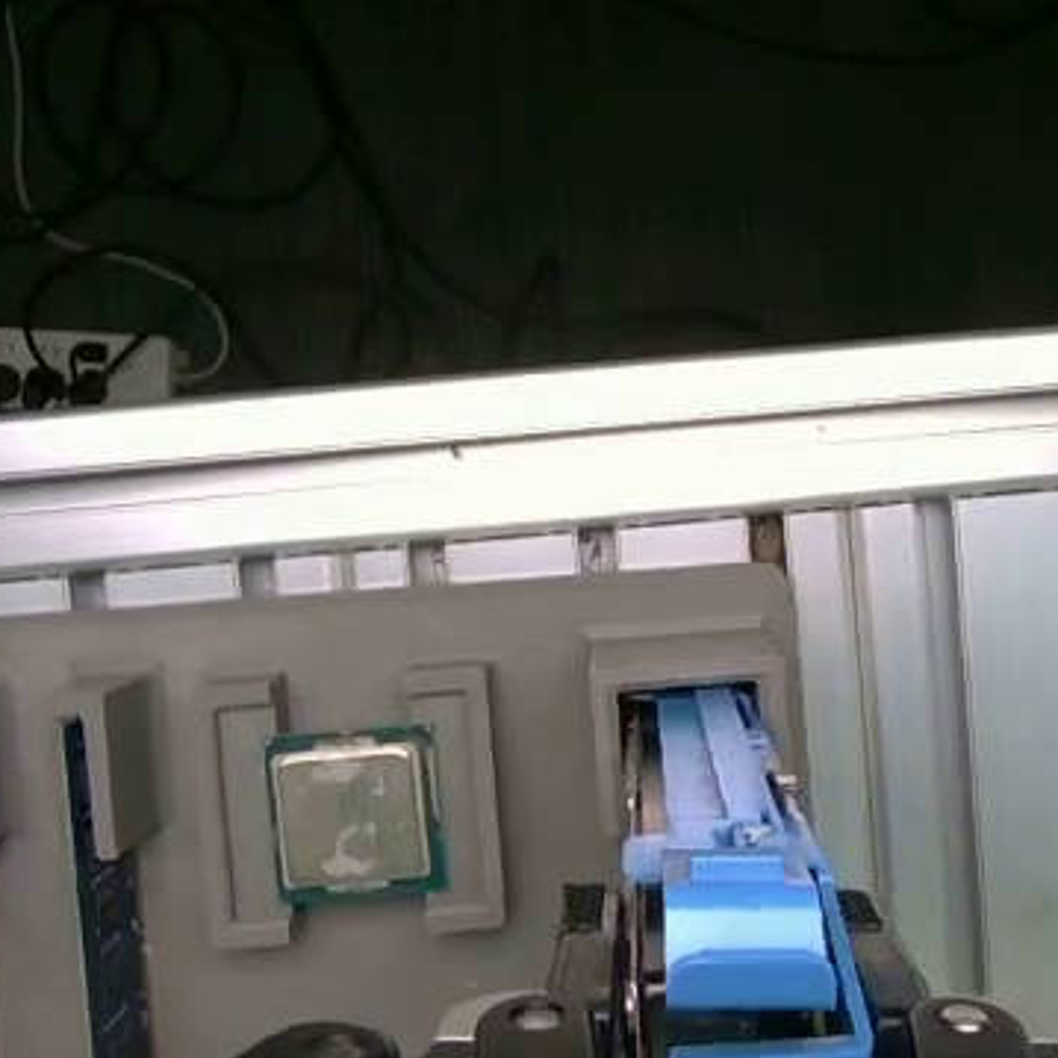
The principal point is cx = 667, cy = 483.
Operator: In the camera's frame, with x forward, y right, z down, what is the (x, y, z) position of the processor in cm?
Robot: 25.4, -6.9, 7.2
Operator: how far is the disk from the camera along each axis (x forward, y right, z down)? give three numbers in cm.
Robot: 17.8, 0.7, 4.5
